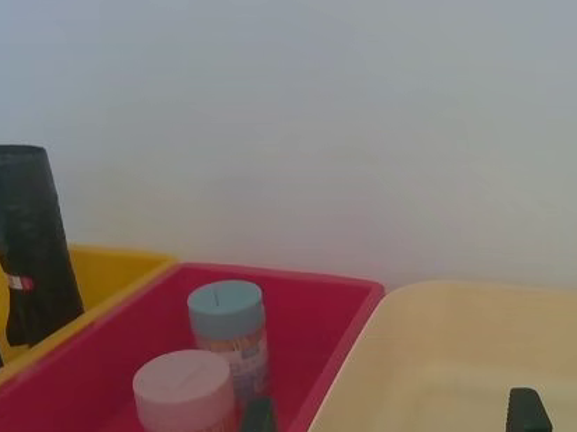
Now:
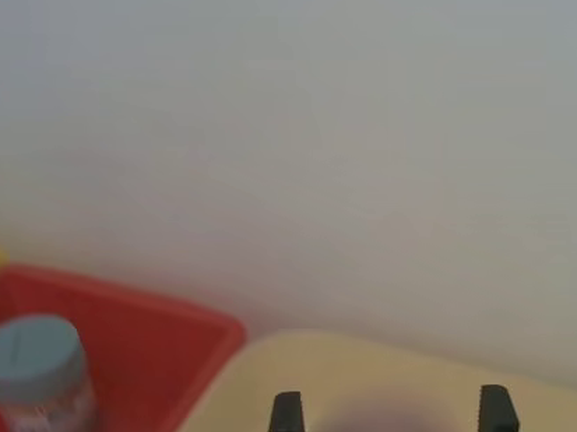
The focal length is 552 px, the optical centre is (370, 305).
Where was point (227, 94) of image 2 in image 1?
[358, 107]
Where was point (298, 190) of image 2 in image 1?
[416, 177]
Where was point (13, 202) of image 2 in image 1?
[172, 227]
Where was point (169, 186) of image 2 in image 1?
[307, 192]
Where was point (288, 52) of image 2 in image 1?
[408, 67]
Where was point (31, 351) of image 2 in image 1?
[229, 298]
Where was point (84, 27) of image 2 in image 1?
[247, 75]
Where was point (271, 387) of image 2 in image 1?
[408, 335]
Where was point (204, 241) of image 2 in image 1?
[334, 235]
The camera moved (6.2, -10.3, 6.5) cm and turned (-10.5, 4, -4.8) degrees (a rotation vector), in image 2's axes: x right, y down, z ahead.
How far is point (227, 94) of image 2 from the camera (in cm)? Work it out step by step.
Same point in image 1: (358, 107)
Lens distortion: small
Without the rotation = (358, 107) rotated by (10.5, -4, 4.8) degrees = (339, -20)
Disparity in y = -20 - 94 = -114 px
Pixels from centre = -20 - 305 = -325 px
Depth = (focal length * move down - pixels from centre * move ahead) / disparity = (552 * (-10.3) - (-325) * 6.5) / (-114) = (-5685.6 - (-2112.5)) / (-114) = -3573.1 / (-114) = 31.3 cm
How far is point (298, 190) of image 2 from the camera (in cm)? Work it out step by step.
Same point in image 1: (416, 177)
Lens distortion: small
Without the rotation = (416, 177) rotated by (10.5, -4, 4.8) degrees = (394, 68)
Disparity in y = 68 - 190 = -122 px
Pixels from centre = 68 - 305 = -237 px
Depth = (focal length * move down - pixels from centre * move ahead) / disparity = (552 * (-10.3) - (-237) * 6.5) / (-122) = (-5685.6 - (-1540.5)) / (-122) = -4145.1 / (-122) = 34.0 cm
